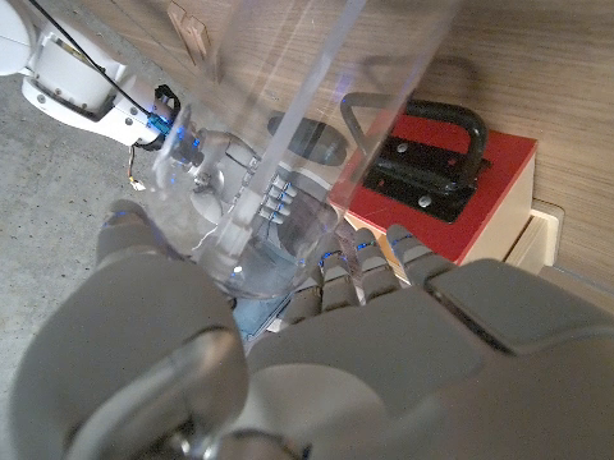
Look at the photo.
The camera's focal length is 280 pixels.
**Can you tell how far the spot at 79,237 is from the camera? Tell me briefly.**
I'd estimate 734 millimetres.

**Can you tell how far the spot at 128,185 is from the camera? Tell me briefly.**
I'd estimate 779 millimetres.

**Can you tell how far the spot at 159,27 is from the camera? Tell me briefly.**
I'd estimate 412 millimetres.

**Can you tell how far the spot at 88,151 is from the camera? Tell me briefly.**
I'd estimate 677 millimetres.

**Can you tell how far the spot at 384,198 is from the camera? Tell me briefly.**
I'd estimate 229 millimetres.

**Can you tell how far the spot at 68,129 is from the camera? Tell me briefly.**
I'd estimate 630 millimetres.

